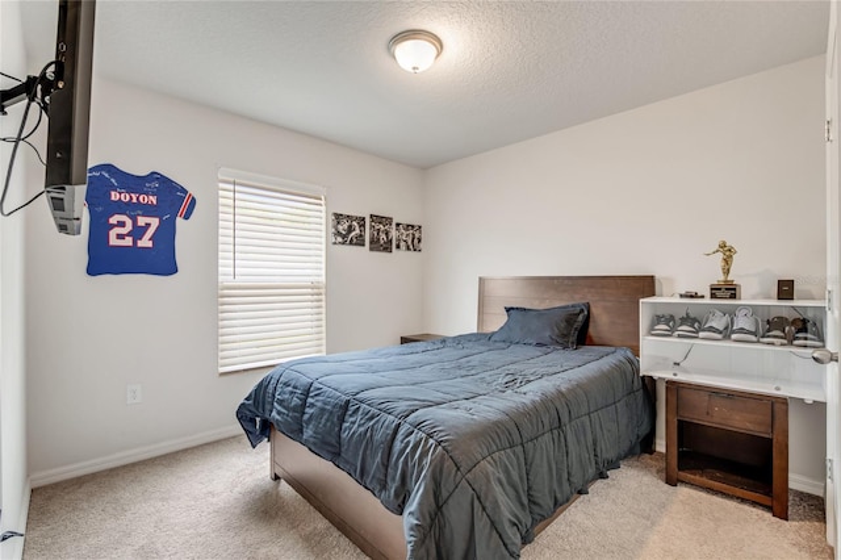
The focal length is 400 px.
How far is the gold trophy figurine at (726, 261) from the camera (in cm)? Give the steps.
Opposite edges: (721, 240), (726, 299)
Actual size ≈ 36.5 cm
Size in pixels = sqrt((726 - 721)^2 + (299 - 240)^2) = 59 px
Depth = focal length * actual size / size in pixels = 400 * 36.5 / 59 = 247.5 cm
